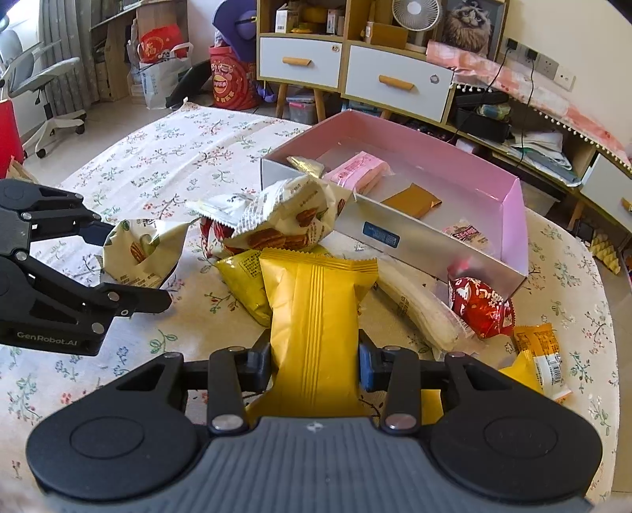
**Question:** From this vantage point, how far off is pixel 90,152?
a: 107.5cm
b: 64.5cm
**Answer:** a

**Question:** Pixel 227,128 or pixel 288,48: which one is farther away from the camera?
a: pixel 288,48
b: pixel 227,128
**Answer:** a

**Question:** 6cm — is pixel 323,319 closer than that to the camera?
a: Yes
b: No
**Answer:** b

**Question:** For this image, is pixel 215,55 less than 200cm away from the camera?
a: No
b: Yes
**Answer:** b

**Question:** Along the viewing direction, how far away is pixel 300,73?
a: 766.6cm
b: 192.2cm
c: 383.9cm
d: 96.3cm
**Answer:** d

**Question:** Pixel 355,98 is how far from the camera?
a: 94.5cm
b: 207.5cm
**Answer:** a

